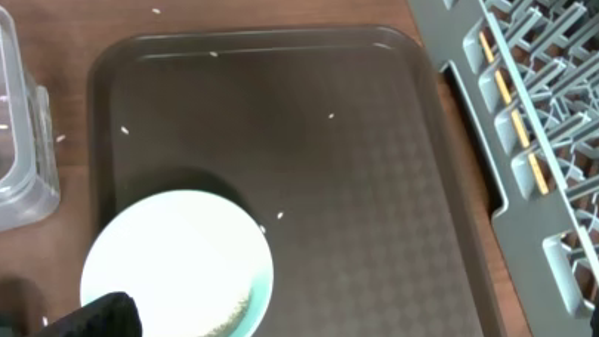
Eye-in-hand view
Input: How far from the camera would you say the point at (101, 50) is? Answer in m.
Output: 0.435 meters
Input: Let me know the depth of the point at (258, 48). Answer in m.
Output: 0.452 meters
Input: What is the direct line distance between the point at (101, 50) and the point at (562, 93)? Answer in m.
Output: 0.441 meters
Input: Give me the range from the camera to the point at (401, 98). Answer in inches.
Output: 17.9 inches
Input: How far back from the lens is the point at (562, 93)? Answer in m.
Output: 0.461 meters
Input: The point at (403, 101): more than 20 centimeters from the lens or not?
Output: yes
